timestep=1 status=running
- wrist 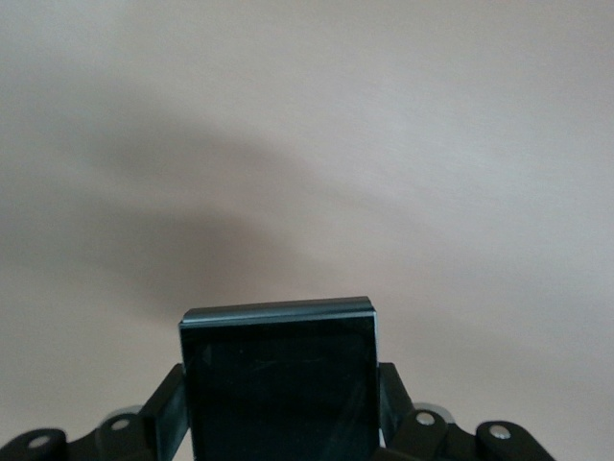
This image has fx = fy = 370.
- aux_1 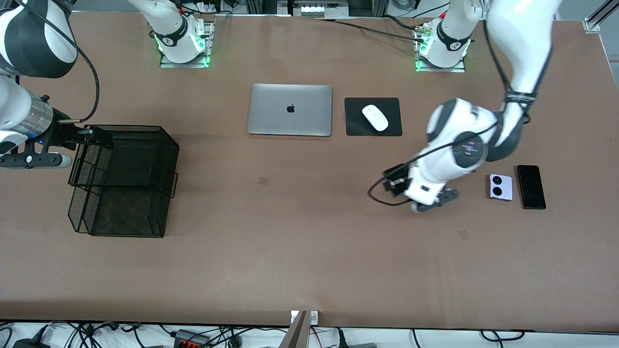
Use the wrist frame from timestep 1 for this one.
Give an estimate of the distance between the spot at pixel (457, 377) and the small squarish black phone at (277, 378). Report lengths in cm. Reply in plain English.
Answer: It comes to 25.7cm.
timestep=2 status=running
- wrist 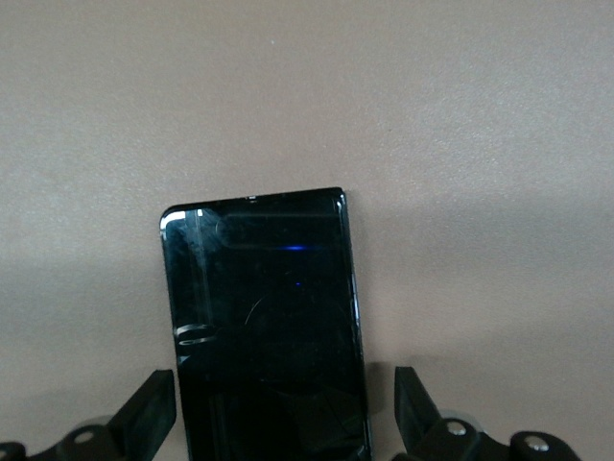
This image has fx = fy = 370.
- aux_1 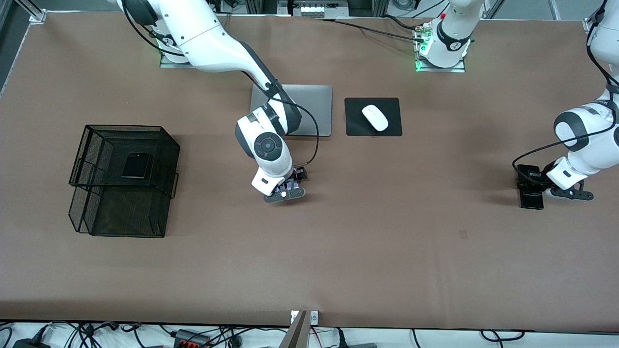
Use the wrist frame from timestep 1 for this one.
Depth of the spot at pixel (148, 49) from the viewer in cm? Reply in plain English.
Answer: Maybe 24.8cm.
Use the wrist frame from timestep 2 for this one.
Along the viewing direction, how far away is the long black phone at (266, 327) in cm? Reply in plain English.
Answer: I'd estimate 13.8cm.
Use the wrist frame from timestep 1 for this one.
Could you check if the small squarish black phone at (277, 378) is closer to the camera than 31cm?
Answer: Yes
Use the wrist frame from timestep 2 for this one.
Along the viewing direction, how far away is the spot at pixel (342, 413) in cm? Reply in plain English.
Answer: Its depth is about 14.0cm.
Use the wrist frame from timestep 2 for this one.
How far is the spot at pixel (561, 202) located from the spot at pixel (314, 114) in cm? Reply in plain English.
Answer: Around 10.6cm, point to point.
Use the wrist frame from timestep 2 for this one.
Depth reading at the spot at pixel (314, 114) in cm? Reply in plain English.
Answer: Somewhere near 14.6cm.
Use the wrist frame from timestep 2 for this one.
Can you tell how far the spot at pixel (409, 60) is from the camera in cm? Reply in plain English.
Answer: 14.6cm.
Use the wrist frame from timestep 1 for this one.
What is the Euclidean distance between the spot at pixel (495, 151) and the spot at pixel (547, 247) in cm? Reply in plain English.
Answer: Approximately 9.5cm.
